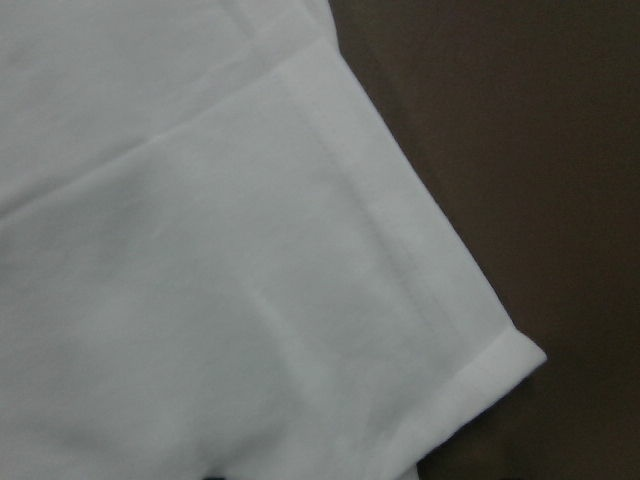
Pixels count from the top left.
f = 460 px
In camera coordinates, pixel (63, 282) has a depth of 135mm.
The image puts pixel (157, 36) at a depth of 147mm.
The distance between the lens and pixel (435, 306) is 142mm.
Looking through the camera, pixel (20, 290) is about 134mm away.
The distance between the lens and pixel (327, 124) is 148mm.
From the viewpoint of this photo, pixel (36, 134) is 140mm away.
